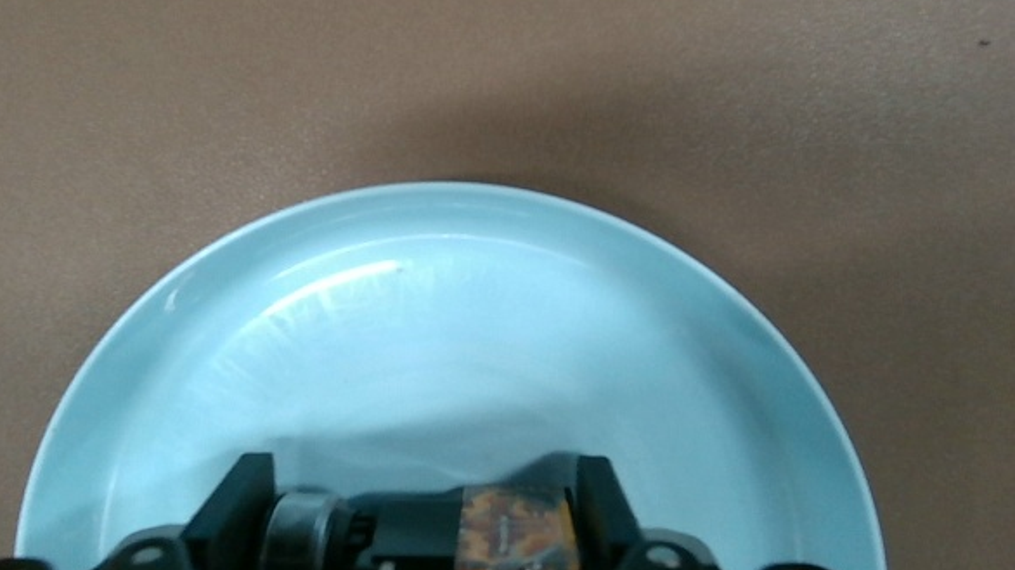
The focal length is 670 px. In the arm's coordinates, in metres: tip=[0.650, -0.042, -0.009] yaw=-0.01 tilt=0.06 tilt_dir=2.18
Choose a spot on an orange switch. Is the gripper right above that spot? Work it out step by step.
Orange switch: pixel (504, 529)
Where the gripper would land: (423, 505)
Offset right in the picture ≈ 0.019 m
Offset up in the picture ≈ 0.008 m, after correcting for the viewing angle (in raw pixels, the point is below the landing spot)
Picture right, in the arm's axes = (cos(yaw), sin(yaw)) = (cos(-0.01), sin(-0.01)) = (1.000, -0.010)
Picture up, in the arm's axes = (-sin(yaw), cos(yaw)) = (0.010, 1.000)
Move = offset right × picture right + offset up × picture up = 0.019 × (1.000, -0.010) + 0.008 × (0.010, 1.000) = (0.019, 0.008) m
Goal = tip + move = (0.650, -0.042) + (0.019, 0.008) = (0.669, -0.034) m
Length of the move = √(0.019² + 0.008²) = 0.021 m
Lined up (within 0.02 m)? 0.021 ≥ 0.02, so no
